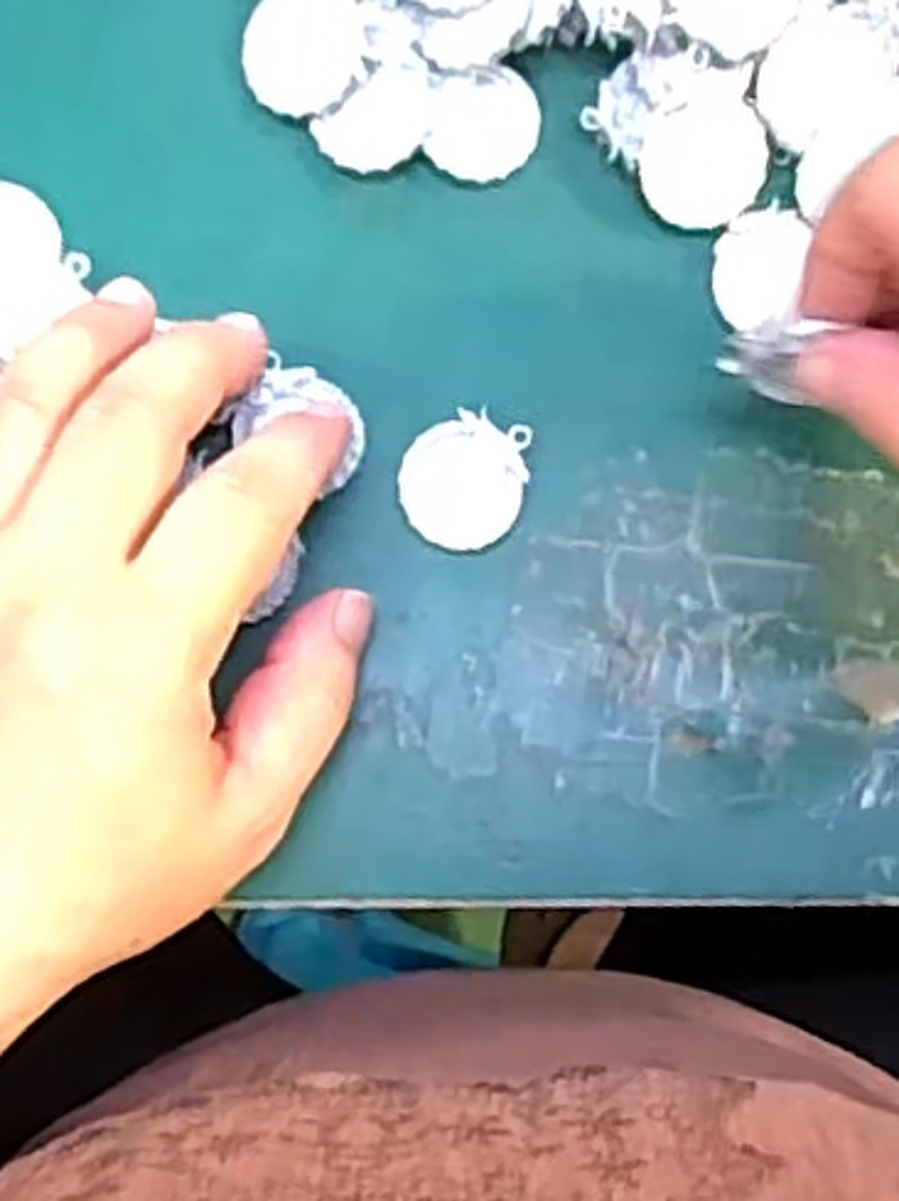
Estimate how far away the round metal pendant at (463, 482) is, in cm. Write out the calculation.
Edges: (463, 409), (463, 554)
True size ~ 3.2 cm
Apparent size = 554 - 409 = 145 px
Focal length ~ 1380 px
Depth = focal length * true size / apparent size = 1380 * 3.2 / 145 = 30.5 cm
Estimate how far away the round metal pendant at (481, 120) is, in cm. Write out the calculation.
Edges: (428, 128), (542, 128)
True size ~ 2.5 cm
Apparent size = 542 - 428 = 114 px
Depth = focal length * true size / apparent size = 1380 * 2.5 / 114 = 30.3 cm
